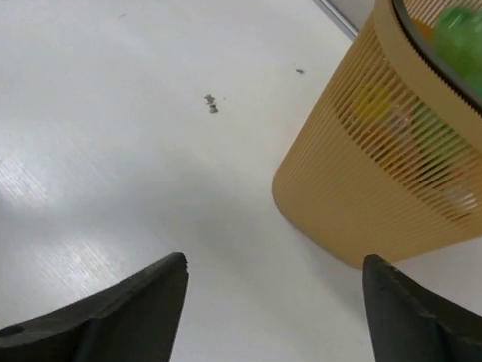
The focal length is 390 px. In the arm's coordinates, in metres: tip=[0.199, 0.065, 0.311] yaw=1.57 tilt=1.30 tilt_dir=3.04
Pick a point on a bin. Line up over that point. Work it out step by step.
Bin: pixel (366, 185)
Going straight down, the gripper lands at: (181, 338)
Error right in the picture ≈ 0.132 m
Error up in the picture ≈ 0.124 m
Picture right, in the arm's axes = (cos(yaw), sin(yaw)) = (cos(1.57), sin(1.57)) = (0.001, 1.000)
Picture up, in the arm's axes = (-sin(yaw), cos(yaw)) = (-1.000, 0.001)
Move = error right × picture right + error up × picture up = 0.132 × (0.001, 1.000) + 0.124 × (-1.000, 0.001) = (-0.124, 0.132) m
New position = tip + move = (0.199, 0.065) + (-0.124, 0.132) = (0.075, 0.197) m
Distance to move = √((-0.124)² + 0.132²) = 0.181 m
Lined up before the move (within 0.02 m)? 0.181 ≥ 0.02, so no
